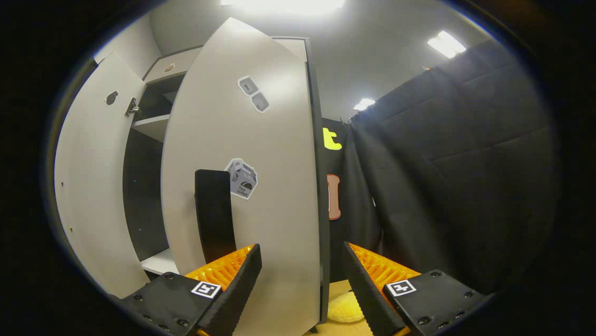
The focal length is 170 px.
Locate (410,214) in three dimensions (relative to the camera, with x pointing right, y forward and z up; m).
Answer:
(0.651, 0.789, -0.301)

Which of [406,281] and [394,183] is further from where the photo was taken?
[394,183]

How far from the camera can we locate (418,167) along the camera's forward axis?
777 mm

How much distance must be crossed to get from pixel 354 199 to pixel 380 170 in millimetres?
279

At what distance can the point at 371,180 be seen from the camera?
3.496 ft

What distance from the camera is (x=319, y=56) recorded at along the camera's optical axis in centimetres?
123.9

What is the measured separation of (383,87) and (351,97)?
381mm

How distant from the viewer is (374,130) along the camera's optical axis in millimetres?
1096

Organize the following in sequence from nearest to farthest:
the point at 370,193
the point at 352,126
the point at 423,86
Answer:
the point at 423,86 → the point at 370,193 → the point at 352,126

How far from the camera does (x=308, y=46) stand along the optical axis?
1.187ft

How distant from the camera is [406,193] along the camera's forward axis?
840 mm

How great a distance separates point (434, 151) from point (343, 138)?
70.9cm

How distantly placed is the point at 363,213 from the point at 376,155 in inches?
17.74

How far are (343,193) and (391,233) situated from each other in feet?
1.448

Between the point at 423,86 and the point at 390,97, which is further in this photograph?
the point at 390,97

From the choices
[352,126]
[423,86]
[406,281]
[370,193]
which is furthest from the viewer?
[352,126]

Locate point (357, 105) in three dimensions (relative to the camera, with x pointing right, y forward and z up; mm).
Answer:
(547, 1407, 658)

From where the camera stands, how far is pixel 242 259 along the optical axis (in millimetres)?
117

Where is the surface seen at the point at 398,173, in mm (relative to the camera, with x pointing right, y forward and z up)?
(614, 903, -30)

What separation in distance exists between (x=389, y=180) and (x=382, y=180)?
0.149ft

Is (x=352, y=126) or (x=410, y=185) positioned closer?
(x=410, y=185)

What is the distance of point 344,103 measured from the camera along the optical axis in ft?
4.712

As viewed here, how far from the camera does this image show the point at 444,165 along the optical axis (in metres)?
0.623
